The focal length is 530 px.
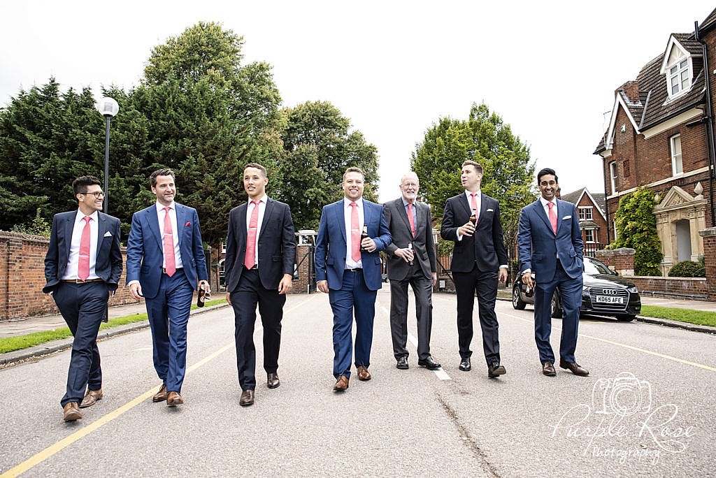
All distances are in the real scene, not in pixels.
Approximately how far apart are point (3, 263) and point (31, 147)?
11962 mm

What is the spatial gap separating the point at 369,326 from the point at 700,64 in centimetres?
2439

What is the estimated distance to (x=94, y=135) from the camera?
21578mm

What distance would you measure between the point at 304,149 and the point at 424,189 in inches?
390

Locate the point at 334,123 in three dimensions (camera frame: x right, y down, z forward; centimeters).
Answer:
(-191, -945, 4350)

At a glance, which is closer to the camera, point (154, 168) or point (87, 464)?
point (87, 464)

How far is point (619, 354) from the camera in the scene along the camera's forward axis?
712 cm

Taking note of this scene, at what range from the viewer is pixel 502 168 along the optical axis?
3362 centimetres

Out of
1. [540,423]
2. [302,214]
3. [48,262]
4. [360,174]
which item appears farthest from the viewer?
[302,214]

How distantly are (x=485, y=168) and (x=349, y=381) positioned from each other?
29423mm

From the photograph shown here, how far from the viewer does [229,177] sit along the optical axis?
2431 cm

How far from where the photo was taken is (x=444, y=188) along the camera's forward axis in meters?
34.7

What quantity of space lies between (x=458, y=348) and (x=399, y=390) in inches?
118

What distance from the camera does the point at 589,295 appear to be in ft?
40.6

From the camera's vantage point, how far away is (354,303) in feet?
18.6

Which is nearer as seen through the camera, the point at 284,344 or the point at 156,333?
the point at 156,333

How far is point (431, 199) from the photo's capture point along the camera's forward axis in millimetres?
35656

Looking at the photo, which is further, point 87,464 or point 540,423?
point 540,423

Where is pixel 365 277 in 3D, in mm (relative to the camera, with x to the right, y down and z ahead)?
(77, 406, 5570)

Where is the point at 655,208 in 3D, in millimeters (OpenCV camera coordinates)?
(13781, -1409, 24672)

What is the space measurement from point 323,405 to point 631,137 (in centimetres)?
2766

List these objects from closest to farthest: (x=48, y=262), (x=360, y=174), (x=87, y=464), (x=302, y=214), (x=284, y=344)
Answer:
(x=87, y=464) → (x=48, y=262) → (x=360, y=174) → (x=284, y=344) → (x=302, y=214)

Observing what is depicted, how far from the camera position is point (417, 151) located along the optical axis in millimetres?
38562
